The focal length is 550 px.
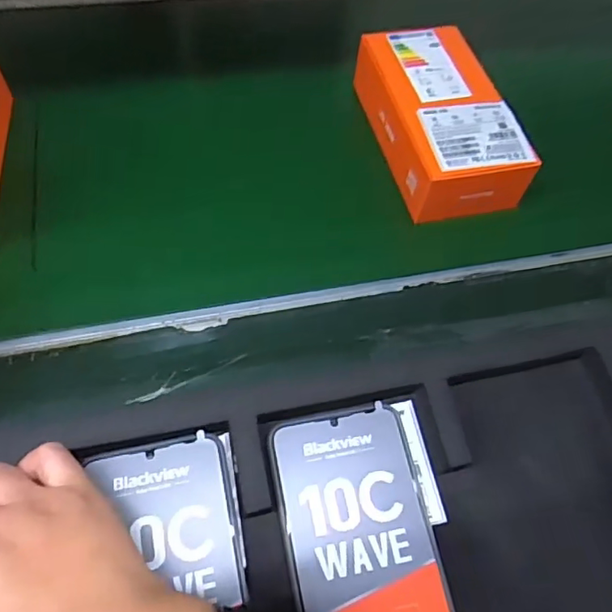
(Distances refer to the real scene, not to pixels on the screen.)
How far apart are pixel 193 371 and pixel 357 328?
125mm

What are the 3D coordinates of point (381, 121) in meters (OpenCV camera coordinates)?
(0.070, -0.172, 0.513)

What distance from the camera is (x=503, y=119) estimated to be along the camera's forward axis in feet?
1.57

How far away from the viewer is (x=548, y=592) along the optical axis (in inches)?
12.17

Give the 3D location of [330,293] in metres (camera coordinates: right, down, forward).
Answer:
(0.020, -0.010, 0.443)

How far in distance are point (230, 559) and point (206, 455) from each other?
55 millimetres

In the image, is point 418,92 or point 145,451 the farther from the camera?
point 418,92

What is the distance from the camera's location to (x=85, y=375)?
0.38 m

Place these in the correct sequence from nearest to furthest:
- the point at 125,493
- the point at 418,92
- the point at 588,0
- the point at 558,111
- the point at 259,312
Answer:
the point at 125,493 → the point at 259,312 → the point at 418,92 → the point at 588,0 → the point at 558,111

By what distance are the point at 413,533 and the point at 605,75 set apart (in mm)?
746

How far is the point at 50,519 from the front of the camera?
0.24m

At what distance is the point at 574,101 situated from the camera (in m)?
0.84

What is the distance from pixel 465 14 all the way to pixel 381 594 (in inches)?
40.63

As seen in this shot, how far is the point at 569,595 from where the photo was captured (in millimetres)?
305

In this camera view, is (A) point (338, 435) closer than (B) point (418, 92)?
Yes

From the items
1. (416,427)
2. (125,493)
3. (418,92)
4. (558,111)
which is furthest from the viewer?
(558,111)

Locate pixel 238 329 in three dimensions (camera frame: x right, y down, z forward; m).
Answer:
(-0.051, 0.017, 0.412)

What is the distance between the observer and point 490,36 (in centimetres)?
98.2

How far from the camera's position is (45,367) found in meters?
0.38

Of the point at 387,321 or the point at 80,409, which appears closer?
the point at 80,409

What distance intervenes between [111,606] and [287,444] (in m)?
0.13

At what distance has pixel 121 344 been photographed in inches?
15.53

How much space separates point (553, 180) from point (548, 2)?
0.27 metres
